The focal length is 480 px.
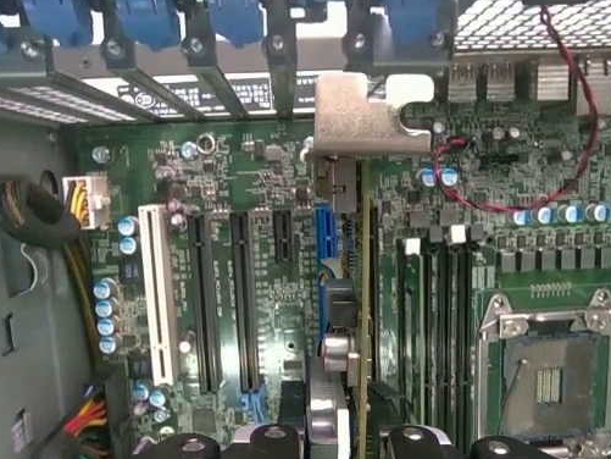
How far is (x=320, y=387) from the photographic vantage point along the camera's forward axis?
0.128 metres

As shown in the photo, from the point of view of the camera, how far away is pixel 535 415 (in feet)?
0.817

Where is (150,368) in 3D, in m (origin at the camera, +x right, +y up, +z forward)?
(-0.077, -0.069, 0.237)

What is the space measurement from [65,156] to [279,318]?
128 millimetres

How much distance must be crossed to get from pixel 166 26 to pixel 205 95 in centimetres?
6.3

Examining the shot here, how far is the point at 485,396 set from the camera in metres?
0.248

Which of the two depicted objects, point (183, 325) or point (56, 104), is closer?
point (56, 104)

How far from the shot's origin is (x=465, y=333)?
0.799ft

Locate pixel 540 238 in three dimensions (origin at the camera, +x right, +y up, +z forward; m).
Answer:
(0.119, -0.005, 0.240)

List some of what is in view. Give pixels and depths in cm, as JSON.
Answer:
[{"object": "motherboard", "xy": [253, 178], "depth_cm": 23.3}, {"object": "gpu", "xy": [345, 313], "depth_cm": 13.1}]

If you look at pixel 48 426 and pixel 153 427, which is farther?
pixel 153 427

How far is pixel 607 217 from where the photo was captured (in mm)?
235

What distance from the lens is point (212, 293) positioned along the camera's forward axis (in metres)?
0.237

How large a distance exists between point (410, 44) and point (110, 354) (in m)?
0.202

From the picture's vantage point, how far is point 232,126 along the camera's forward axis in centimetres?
23.1

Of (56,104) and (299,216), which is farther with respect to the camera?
(299,216)

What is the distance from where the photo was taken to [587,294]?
245 millimetres

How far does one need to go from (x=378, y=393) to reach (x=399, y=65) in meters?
0.089
